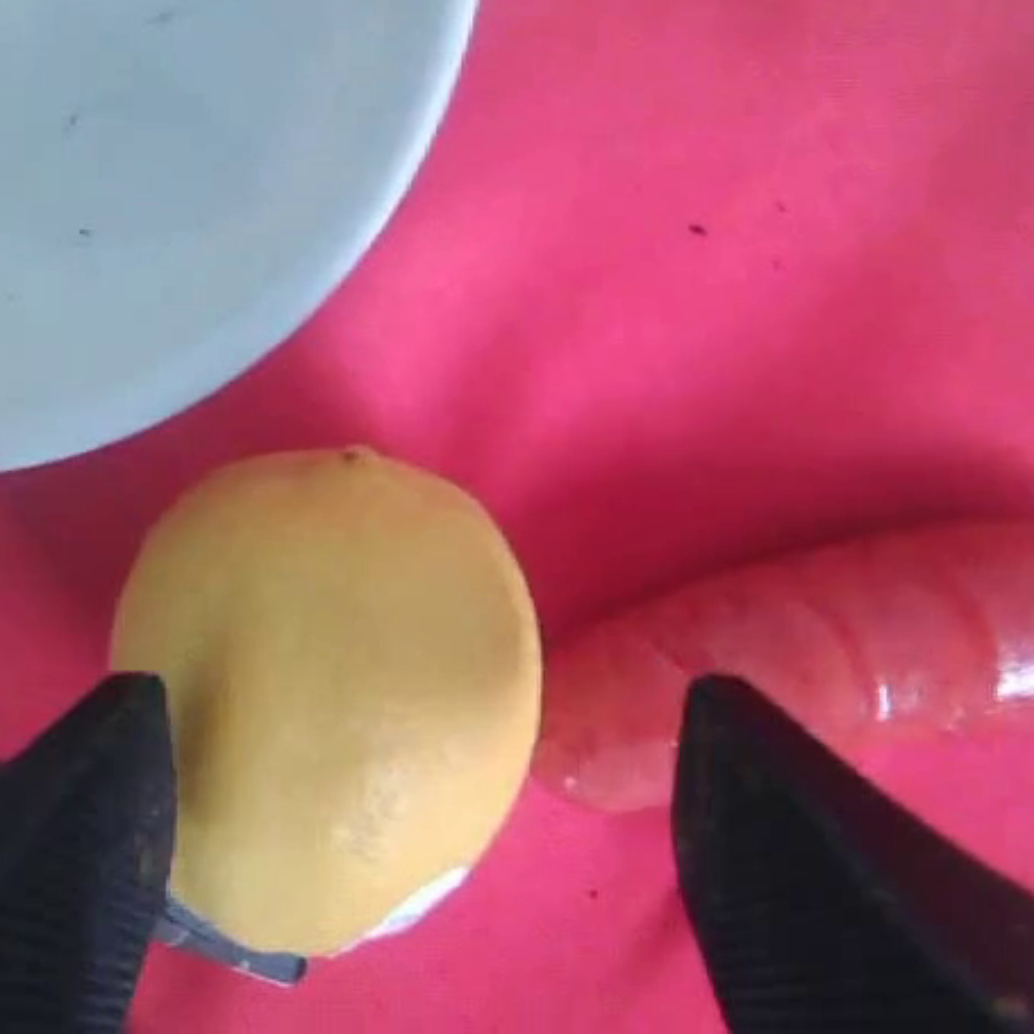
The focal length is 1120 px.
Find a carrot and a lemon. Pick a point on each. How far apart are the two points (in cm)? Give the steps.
Carrot: pixel (857, 651), depth ≈ 14.8 cm
Lemon: pixel (323, 696), depth ≈ 12.4 cm
Offset across the image ≈ 6.8 cm
Depth offset = 14.8 − 12.4 = 2.4 cm
Distance = √(offset across the image² + depth offset²) = √(6.8² + 2.4²) = 7.2 cm
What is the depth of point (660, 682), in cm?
15.1
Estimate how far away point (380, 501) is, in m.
0.136
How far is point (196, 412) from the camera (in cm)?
17.7
